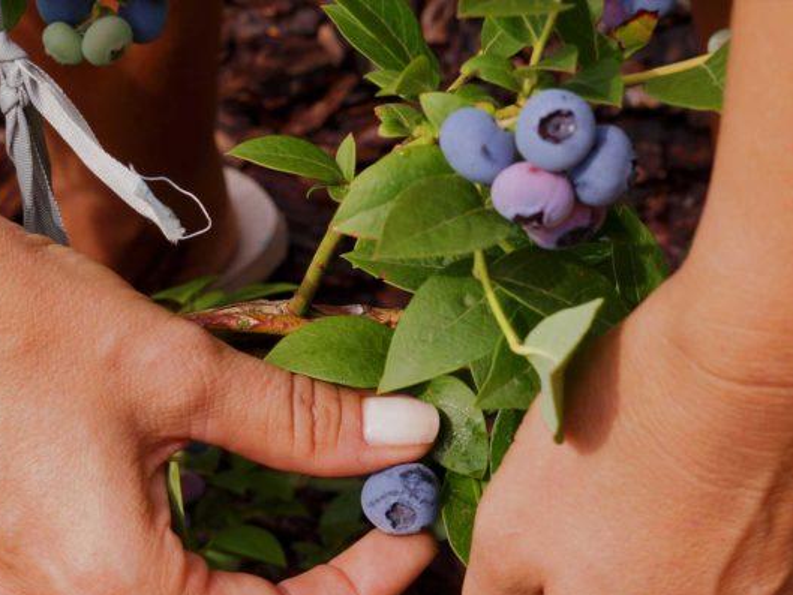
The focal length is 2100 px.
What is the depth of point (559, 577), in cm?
44.5
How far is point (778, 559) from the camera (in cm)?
44.3
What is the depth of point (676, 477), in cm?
42.4
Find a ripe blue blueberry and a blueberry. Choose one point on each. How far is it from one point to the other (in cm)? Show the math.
Ripe blue blueberry: pixel (604, 168), depth: about 43.0 cm
Blueberry: pixel (555, 129), depth: about 42.7 cm
Gap across the image: about 1.3 cm
Depth gap = 43.0 - 42.7 = 0.3 cm
Total distance = sqrt(gap across the image^2 + depth gap^2) = sqrt(1.3^2 + 0.3^2) = 1.3 cm
